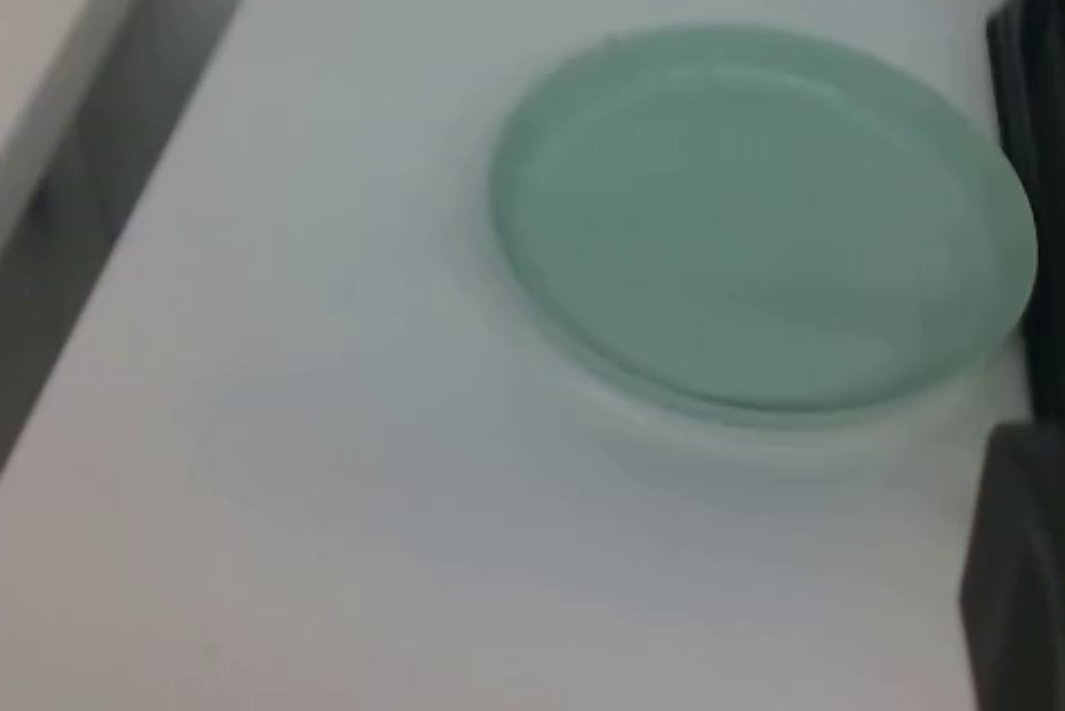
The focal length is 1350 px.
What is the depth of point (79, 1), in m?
0.563
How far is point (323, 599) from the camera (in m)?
0.377
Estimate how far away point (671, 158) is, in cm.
51.1
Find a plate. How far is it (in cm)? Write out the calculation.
Position in the image: (758, 218)
Edges: (493, 175), (1034, 265)
Size in the image = sqrt((1034 - 493)^2 + (265 - 175)^2) = 548 px
Actual size ≈ 19.1 cm
Depth = focal length * actual size / size in the image = 1350 * 19.1 / 548 = 47.1 cm
